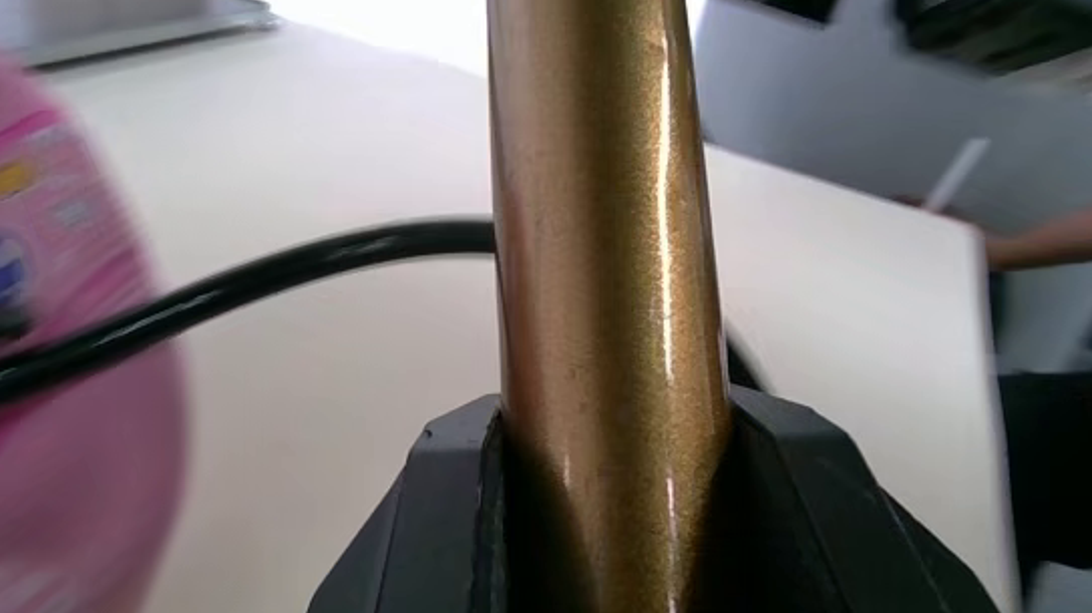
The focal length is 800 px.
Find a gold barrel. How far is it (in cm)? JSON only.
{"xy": [618, 417], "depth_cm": 7.7}
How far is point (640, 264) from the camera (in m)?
0.082
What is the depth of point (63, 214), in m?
0.155
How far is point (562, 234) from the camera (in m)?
0.084
